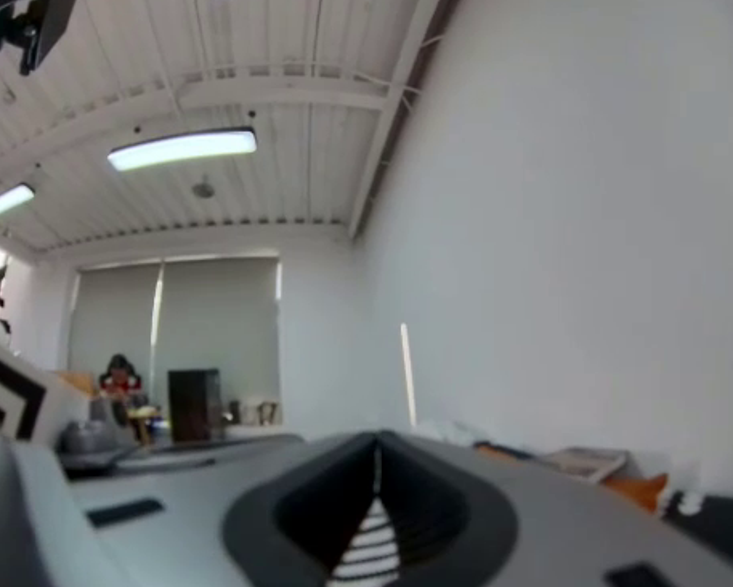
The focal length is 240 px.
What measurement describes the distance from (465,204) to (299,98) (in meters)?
1.32

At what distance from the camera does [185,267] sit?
111.98 inches

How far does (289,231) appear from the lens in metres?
3.08

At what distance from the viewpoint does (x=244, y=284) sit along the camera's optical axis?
291.4cm

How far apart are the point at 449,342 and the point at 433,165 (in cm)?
98.9

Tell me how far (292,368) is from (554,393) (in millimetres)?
2551

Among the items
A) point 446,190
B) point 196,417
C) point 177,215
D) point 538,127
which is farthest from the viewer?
point 177,215

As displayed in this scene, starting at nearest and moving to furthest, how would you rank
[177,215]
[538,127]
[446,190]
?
[538,127], [446,190], [177,215]

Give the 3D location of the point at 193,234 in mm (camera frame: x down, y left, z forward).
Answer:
(-814, 2298, 2821)

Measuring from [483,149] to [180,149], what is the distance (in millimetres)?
1899

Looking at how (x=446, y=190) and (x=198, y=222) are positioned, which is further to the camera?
(x=198, y=222)

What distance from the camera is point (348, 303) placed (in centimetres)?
294.0

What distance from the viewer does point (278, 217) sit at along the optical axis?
2.95 meters

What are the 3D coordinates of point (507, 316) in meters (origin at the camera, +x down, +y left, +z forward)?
(0.075, -0.492, 0.766)

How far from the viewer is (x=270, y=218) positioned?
2955 millimetres

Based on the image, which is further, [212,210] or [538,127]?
[212,210]

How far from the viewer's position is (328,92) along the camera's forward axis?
1349 mm

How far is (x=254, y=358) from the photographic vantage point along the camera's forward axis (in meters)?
2.67

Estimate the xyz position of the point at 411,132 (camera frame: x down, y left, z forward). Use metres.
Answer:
(-1.162, -0.313, 1.567)

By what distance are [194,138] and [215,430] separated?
2.53m

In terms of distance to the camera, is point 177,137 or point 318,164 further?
point 318,164

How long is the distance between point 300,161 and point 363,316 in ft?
5.98

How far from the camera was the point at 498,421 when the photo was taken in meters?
0.76
